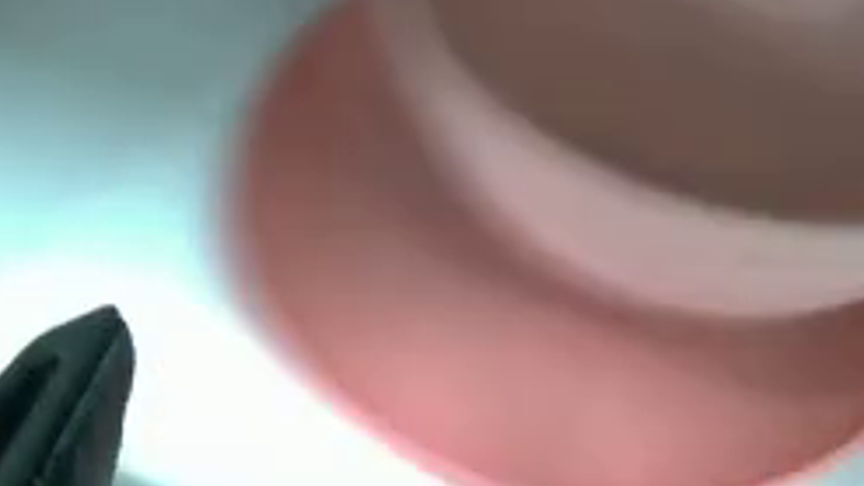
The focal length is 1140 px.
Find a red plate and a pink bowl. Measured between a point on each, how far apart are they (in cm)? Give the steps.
Red plate: at (582, 407), depth ≈ 22.7 cm
Pink bowl: at (753, 1), depth ≈ 25.4 cm
Difference in the image plane ≈ 9.9 cm
Depth difference = 25.4 − 22.7 = 2.7 cm
Distance = √(difference in the image plane² + depth difference²) = √(9.9² + 2.7²) = 10.3 cm
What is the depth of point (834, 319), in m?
0.228
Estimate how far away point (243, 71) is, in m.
0.279
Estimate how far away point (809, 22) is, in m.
0.250
